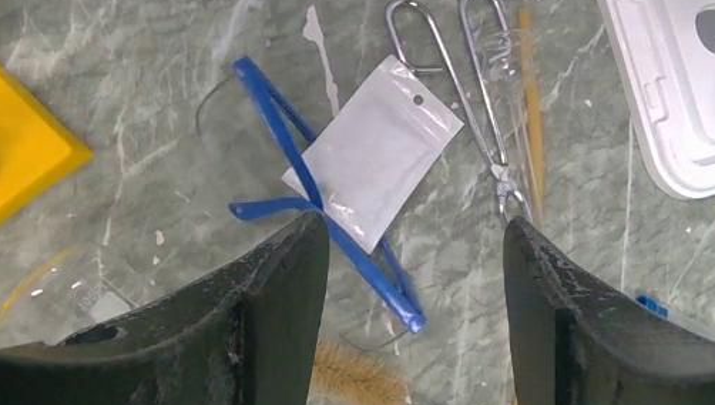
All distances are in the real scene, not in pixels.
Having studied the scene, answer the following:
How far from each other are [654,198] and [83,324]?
33.0 cm

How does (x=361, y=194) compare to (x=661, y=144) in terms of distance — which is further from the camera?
(x=661, y=144)

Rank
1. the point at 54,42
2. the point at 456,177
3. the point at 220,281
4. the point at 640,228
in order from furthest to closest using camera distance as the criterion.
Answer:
the point at 640,228 → the point at 456,177 → the point at 54,42 → the point at 220,281

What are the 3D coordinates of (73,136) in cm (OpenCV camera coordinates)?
(-13.1, -3.2, 30.3)

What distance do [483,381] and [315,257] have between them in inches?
9.25

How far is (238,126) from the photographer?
12.87 inches

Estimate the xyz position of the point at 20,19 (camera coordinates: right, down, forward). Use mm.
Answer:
(-160, -89, 311)

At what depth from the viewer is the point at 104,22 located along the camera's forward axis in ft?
1.045

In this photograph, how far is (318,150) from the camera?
1.086 ft

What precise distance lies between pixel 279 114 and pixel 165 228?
78 millimetres

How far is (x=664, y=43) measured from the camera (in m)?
0.375

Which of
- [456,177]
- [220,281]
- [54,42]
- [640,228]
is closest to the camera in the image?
[220,281]

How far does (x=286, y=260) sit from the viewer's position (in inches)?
4.44

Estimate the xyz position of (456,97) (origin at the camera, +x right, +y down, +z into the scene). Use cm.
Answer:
(5.9, -6.2, 35.6)

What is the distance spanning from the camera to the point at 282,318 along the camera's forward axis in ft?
0.353

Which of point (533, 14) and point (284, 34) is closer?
point (284, 34)

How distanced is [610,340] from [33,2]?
12.75 inches

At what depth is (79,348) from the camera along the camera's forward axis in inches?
2.96

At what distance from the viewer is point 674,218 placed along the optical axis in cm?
38.1

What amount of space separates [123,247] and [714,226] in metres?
0.357

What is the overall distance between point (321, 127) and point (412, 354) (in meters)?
0.131

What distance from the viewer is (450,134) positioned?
349 millimetres

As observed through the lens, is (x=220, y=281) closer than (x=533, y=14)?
Yes
